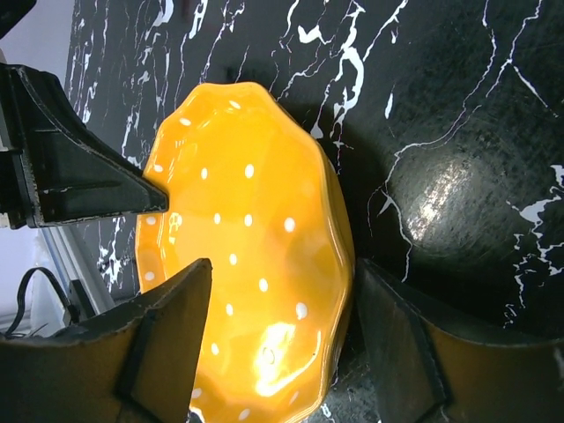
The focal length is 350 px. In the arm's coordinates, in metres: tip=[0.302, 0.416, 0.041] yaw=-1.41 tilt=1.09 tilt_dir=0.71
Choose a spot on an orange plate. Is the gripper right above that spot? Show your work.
Orange plate: pixel (257, 204)
Going straight down, the gripper lands at: (308, 256)
Gap right in the image ≈ -0.037 m
Gap up in the image ≈ 0.024 m
Image right, in the arm's axes = (cos(yaw), sin(yaw)) = (cos(-1.41), sin(-1.41)) = (0.160, -0.987)
Image up, in the arm's axes = (-sin(yaw), cos(yaw)) = (0.987, 0.160)
Move = gap right · image right + gap up · image up = -0.037 · (0.160, -0.987) + 0.024 · (0.987, 0.160) = (0.018, 0.040) m
Target = tip + move = (0.302, 0.416) + (0.018, 0.040) = (0.320, 0.456) m
Length of the move = √(0.018² + 0.040²) = 0.044 m
Lined up (within 0.02 m)? 0.044 ≥ 0.02, so no
